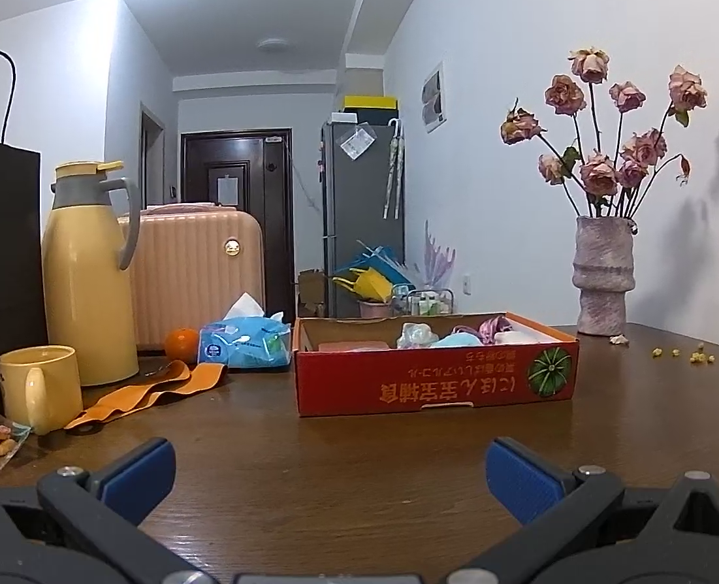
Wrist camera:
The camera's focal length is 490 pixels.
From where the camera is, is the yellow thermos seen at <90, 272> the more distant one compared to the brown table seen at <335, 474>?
yes
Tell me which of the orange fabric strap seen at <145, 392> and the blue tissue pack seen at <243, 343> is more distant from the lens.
the blue tissue pack
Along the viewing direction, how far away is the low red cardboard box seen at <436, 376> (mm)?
approx. 498mm
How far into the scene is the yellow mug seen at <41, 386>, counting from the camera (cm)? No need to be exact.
approx. 38cm
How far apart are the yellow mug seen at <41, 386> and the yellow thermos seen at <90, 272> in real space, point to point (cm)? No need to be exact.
approx. 22cm
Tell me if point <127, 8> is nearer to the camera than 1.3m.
no
